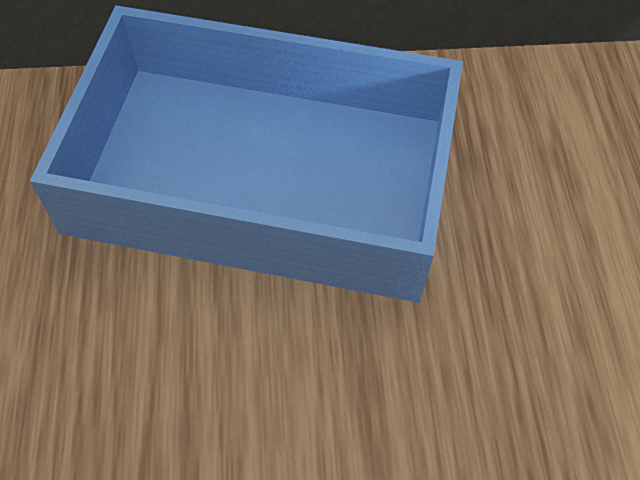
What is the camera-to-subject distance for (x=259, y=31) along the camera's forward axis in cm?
25.7

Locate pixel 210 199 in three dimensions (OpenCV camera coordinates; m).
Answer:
(-0.037, -0.014, 0.256)

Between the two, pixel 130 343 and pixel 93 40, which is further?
pixel 93 40

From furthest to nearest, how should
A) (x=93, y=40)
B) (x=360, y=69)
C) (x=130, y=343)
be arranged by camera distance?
(x=93, y=40), (x=360, y=69), (x=130, y=343)

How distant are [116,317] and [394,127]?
0.382ft

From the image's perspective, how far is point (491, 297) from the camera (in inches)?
9.52

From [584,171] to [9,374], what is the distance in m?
0.201

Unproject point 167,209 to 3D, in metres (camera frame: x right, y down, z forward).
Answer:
(-0.045, -0.009, 0.223)

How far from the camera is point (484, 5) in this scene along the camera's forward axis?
0.400 m

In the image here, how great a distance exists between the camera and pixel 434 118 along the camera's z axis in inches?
10.75

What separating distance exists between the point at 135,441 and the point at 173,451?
11 mm

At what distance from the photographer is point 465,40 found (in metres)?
0.421

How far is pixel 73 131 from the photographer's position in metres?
0.240

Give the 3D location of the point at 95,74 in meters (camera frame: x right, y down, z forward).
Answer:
(-0.073, -0.054, 0.248)

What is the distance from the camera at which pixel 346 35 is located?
41.1 centimetres

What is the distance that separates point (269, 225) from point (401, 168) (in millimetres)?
65

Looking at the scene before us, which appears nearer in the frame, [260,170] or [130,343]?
[130,343]

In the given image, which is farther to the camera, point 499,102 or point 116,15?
point 499,102

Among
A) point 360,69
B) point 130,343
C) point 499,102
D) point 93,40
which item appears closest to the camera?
point 130,343

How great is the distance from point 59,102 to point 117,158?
0.038 meters

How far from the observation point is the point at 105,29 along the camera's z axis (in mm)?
257

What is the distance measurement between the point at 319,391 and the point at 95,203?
0.288 ft

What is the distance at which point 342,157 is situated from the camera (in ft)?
0.870
